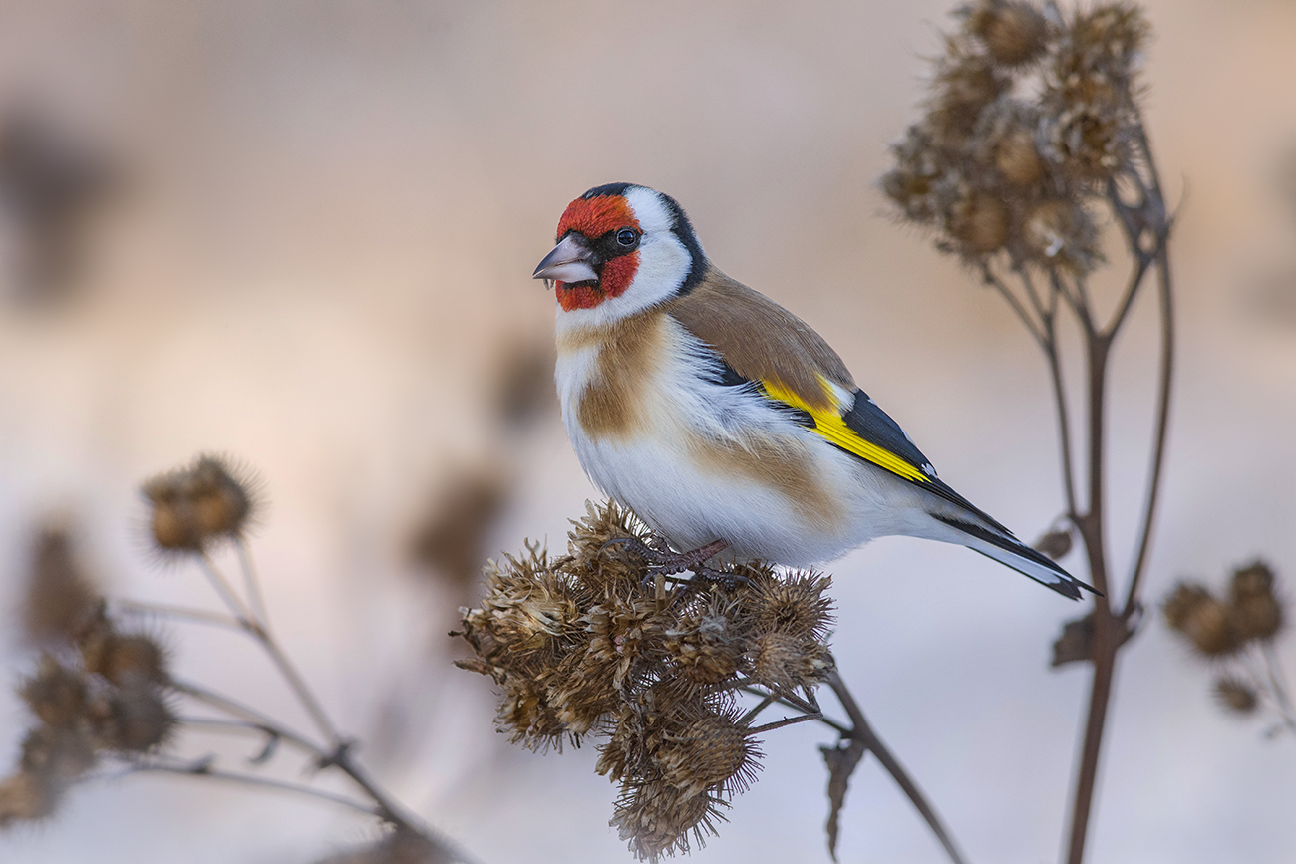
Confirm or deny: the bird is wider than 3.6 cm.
Yes.
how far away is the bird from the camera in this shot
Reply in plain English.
The depth at the bird is 26.9 cm.
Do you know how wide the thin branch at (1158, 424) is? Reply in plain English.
The real-world width of the thin branch at (1158, 424) is close to 0.3 cm.
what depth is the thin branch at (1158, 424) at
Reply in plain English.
The picture puts the thin branch at (1158, 424) at a depth of 30.1 cm.
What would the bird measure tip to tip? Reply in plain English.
The true length of the bird, not its pixel size, is 11.8 cm.
